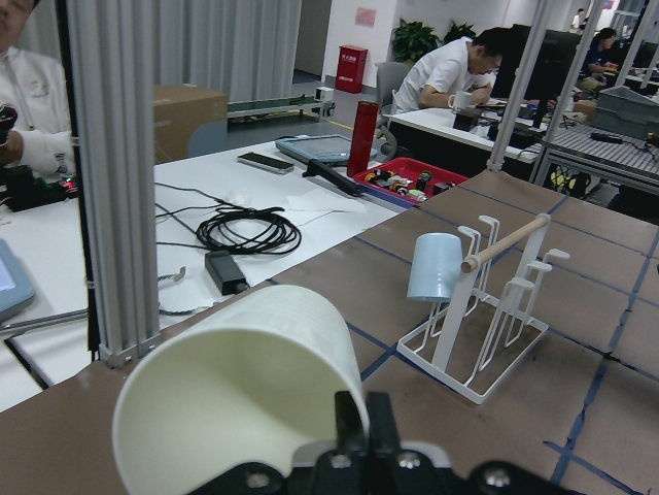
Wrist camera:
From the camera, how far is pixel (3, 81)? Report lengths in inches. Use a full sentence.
The z-distance from the camera to pixel (3, 81) is 48.5 inches.
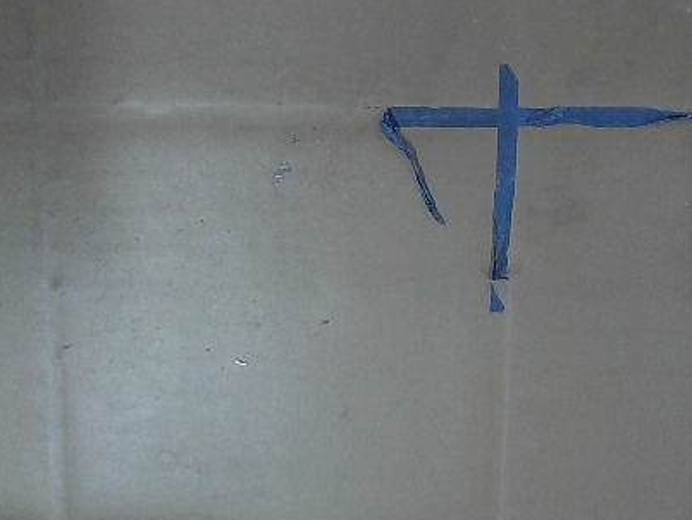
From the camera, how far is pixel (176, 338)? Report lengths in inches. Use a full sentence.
The z-distance from the camera to pixel (176, 338) is 17.7 inches.
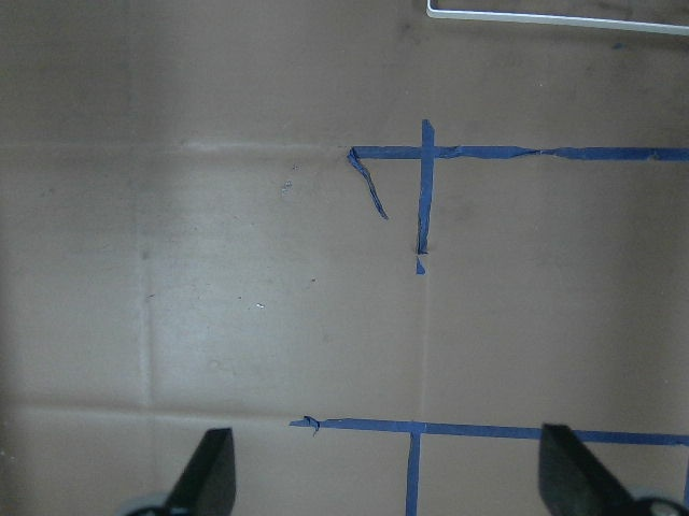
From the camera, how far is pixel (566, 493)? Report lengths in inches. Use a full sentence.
The z-distance from the camera to pixel (566, 493) is 5.0 inches.
